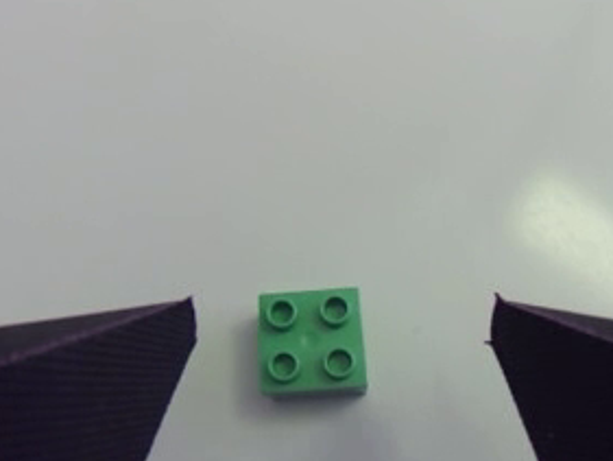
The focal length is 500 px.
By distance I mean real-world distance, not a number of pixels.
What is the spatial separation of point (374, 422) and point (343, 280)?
50 mm

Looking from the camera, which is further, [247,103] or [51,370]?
[247,103]

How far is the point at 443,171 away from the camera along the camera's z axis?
7.28 inches

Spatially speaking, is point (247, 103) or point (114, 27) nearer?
point (247, 103)

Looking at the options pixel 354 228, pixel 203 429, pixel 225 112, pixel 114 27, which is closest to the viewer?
pixel 203 429

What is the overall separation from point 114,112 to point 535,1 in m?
0.219

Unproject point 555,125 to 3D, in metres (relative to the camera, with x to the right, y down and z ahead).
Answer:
(0.105, -0.043, 0.188)

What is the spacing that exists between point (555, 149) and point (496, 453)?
12.1cm

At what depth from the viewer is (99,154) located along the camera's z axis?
0.676 ft

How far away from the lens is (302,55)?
0.216m

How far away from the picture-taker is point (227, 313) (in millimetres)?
171

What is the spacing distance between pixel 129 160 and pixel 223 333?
8.7 cm

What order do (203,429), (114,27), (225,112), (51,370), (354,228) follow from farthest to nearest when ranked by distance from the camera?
(114,27) > (225,112) > (354,228) > (203,429) > (51,370)

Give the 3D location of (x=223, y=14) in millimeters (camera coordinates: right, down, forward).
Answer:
(-44, -109, 234)

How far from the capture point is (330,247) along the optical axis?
0.178 meters

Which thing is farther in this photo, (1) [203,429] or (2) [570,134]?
(2) [570,134]

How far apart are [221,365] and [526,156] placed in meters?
0.141

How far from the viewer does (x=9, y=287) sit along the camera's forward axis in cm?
18.4

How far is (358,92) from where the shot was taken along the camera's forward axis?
0.204 m

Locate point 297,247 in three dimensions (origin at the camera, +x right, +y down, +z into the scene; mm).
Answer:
(-3, 6, 179)

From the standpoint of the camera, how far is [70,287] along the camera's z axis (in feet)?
0.595

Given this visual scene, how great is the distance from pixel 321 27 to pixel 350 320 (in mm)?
144

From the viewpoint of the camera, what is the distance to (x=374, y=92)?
203 millimetres
